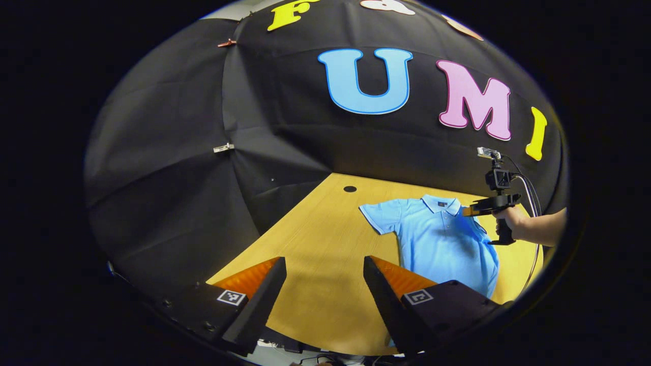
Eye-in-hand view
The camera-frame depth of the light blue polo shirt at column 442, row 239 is 35.0 cm.
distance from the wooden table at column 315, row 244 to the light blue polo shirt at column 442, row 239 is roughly 35.8 cm
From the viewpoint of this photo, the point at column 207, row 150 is 52.8 cm away.
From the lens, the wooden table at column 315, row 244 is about 38.6 cm away.
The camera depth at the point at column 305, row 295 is 25.3 cm.
